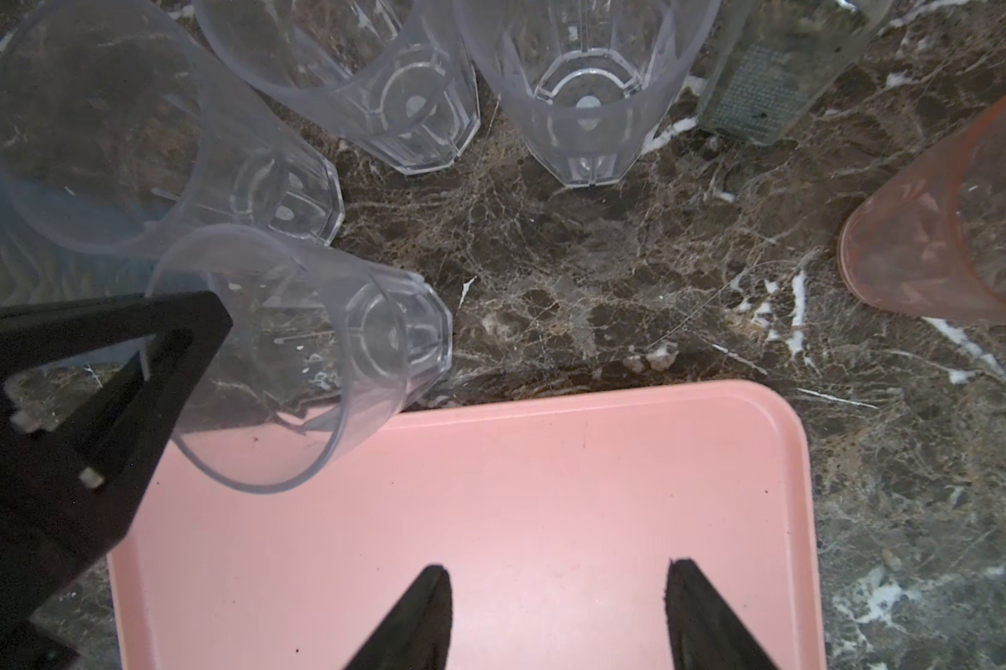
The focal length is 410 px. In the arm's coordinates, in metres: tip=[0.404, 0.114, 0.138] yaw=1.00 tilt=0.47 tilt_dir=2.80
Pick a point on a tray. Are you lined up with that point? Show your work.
Tray: at (546, 495)
Going straight down, the gripper lands at: (581, 451)
Gap right in the picture ≈ -0.019 m
Gap up in the picture ≈ -0.023 m
Picture right, in the arm's axes = (cos(yaw), sin(yaw)) = (cos(1.00), sin(1.00)) = (0.540, 0.841)
Picture up, in the arm's axes = (-sin(yaw), cos(yaw)) = (-0.841, 0.540)
Move = gap right * picture right + gap up * picture up = -0.019 * (0.540, 0.841) + (-0.023) * (-0.841, 0.540) = (0.009, -0.028) m
New position = tip + move = (0.404, 0.114) + (0.009, -0.028) = (0.413, 0.086) m
Length of the move = sqrt(0.009^2 + (-0.028)^2) = 0.029 m
Lined up (within 0.02 m)? 0.029 >= 0.02, so no
